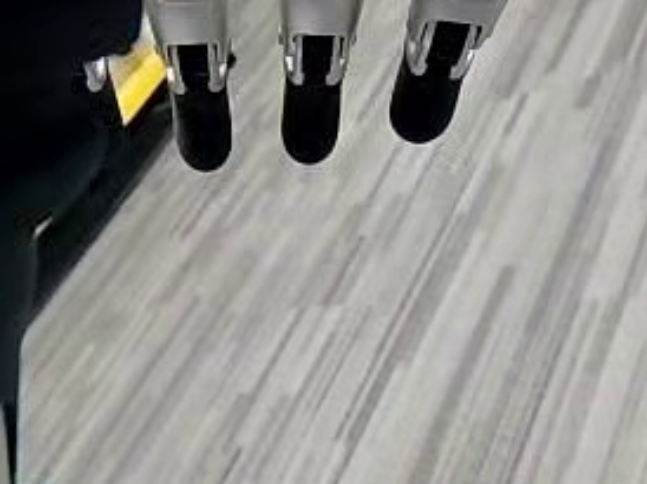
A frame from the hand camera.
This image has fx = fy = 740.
distance camera pixel (315, 423)
(Unit: centimetres)
Answer: From the viewpoint of this photo, pixel (315, 423) is 100.4 cm away.
Give the 3D distance separating pixel (631, 478) and pixel (622, 263). (Unit: centimetres)
Answer: Pixel (631, 478) and pixel (622, 263) are 28.2 cm apart.
Along the viewing direction, how far away is pixel (631, 478), in centimetres?
Answer: The depth of pixel (631, 478) is 69.2 cm.
What's the depth of pixel (622, 263) in this frame, in centimetres?
Answer: Pixel (622, 263) appears at a camera distance of 88.9 cm.
